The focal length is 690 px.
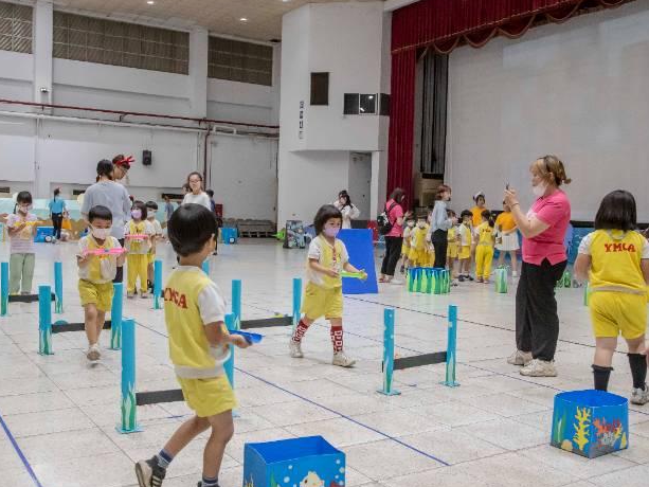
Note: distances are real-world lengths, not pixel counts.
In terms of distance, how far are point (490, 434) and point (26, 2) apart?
22.6 meters

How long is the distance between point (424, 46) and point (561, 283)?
943 cm

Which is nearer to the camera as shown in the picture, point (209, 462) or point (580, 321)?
point (209, 462)

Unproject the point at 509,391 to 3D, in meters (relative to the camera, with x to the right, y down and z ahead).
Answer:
(1.39, 1.11, 5.21)

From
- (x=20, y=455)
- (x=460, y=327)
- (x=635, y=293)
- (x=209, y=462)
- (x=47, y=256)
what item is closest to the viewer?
(x=209, y=462)

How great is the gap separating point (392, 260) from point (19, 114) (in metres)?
15.5

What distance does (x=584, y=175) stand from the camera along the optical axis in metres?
16.6

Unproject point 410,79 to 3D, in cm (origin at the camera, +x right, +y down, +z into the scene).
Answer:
(253, -484, 2038)

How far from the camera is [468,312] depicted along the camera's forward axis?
9.15 metres

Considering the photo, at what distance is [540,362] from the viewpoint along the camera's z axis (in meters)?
5.66

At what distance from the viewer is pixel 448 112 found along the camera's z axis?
2068cm

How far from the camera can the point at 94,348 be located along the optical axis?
18.3 feet

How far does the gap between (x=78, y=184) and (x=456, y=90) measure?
1310cm

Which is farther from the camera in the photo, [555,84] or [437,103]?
[437,103]

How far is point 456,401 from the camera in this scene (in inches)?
192

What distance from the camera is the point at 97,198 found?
7127 millimetres

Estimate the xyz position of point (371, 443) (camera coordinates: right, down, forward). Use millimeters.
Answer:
(265, 1137, 3928)

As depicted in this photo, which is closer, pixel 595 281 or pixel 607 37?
pixel 595 281

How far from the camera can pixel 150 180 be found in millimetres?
24714

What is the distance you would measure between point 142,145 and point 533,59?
13.7 meters

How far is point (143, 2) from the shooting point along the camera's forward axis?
861 inches

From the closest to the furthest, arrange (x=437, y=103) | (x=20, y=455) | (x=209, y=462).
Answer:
1. (x=209, y=462)
2. (x=20, y=455)
3. (x=437, y=103)

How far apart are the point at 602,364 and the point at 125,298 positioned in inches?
262
